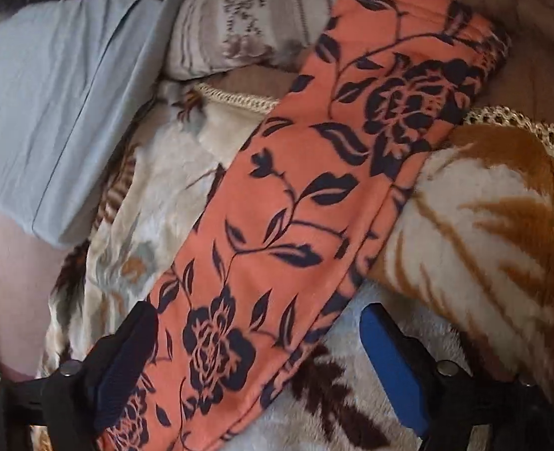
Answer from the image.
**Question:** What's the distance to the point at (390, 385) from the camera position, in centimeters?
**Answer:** Looks like 8.5 centimeters.

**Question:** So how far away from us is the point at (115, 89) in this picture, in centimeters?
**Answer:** About 28.5 centimeters from the camera.

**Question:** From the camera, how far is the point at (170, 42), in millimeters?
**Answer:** Close to 299 millimeters.

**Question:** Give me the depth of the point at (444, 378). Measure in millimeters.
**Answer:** Roughly 69 millimeters.

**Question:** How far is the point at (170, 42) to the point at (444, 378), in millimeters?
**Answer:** Around 384 millimeters, point to point.

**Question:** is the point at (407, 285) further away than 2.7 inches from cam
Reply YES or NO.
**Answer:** YES

